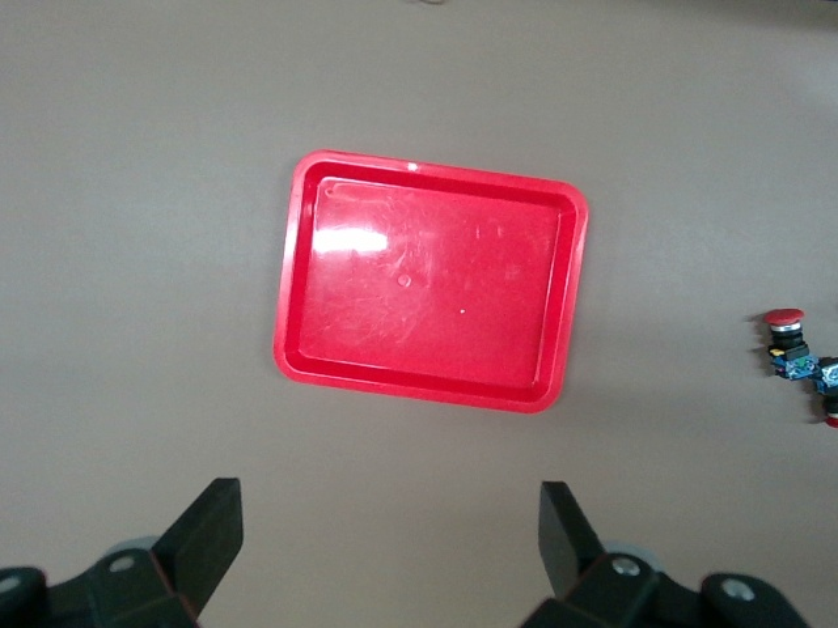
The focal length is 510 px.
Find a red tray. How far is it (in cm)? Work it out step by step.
Pixel: (432, 275)
Opposite edges: (283, 262), (573, 301)
Span in pixels = √((573 − 283)² + (301 − 262)²) = 293 px
Real span ≈ 33.1 cm
Distance from the camera = focal length × real span ÷ span in pixels = 510 × 33.1 ÷ 293 = 57.6 cm
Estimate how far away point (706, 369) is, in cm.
60.9
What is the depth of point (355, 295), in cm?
59.9
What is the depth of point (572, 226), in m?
0.57
